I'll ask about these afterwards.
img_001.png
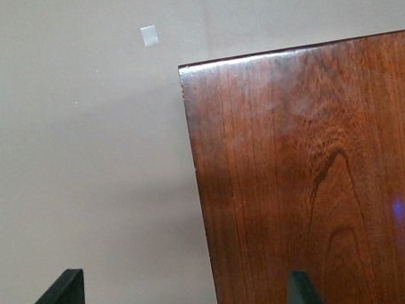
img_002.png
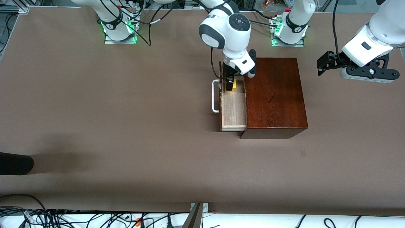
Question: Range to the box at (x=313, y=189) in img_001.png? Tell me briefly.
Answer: 37.8 centimetres, roughly.

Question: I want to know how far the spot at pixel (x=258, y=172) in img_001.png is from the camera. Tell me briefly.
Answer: Its depth is about 37.8 centimetres.

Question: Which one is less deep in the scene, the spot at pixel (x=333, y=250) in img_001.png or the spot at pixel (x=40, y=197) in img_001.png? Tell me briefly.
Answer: The spot at pixel (x=333, y=250) in img_001.png.

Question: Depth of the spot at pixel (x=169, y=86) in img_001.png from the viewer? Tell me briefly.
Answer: 57.2 centimetres.

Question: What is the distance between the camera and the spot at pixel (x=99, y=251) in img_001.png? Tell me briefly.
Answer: The depth is 62.4 centimetres.

